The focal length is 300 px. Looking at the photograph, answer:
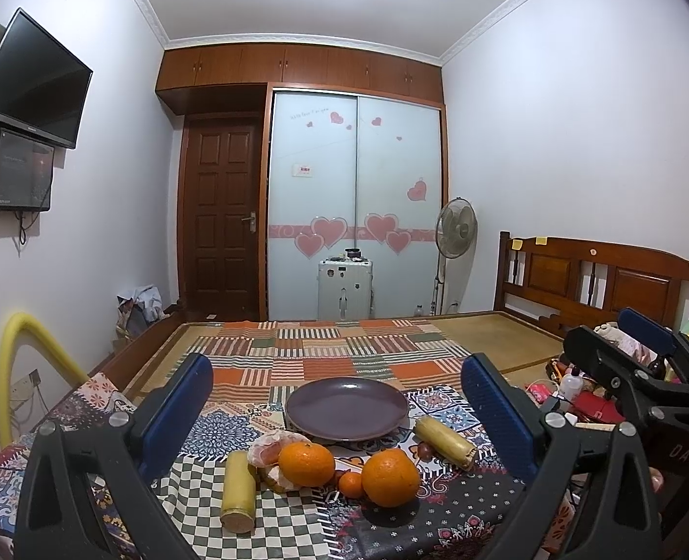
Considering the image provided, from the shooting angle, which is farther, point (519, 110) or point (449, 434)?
point (519, 110)

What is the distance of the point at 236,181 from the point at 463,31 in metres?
2.508

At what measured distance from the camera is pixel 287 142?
2175mm

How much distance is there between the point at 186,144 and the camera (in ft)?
8.235

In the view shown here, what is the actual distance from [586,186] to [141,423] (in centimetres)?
168.4

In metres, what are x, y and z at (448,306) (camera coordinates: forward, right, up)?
(2.403, 0.864, -0.223)

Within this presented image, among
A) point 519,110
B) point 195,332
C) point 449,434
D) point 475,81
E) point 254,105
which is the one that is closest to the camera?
point 449,434

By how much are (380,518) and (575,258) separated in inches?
58.98

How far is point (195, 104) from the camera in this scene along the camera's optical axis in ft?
7.251

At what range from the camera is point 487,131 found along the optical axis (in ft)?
5.947

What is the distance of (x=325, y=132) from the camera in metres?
2.213

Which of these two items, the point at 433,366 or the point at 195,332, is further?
the point at 195,332

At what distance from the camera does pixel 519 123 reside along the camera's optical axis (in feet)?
4.835

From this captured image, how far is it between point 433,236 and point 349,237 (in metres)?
0.737

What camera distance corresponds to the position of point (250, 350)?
45.10 inches

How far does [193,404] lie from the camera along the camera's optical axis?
9.6cm

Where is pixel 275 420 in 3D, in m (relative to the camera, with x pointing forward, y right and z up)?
(0.440, -0.111, -0.228)

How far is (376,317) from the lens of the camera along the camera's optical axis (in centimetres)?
249.0

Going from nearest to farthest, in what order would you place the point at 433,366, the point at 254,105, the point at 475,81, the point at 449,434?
the point at 449,434 < the point at 433,366 < the point at 475,81 < the point at 254,105

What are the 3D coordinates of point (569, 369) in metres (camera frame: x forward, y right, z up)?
(0.851, 0.836, -0.340)

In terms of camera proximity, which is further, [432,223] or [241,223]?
[241,223]

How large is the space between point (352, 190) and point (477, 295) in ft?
4.157

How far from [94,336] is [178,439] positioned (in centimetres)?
187.1
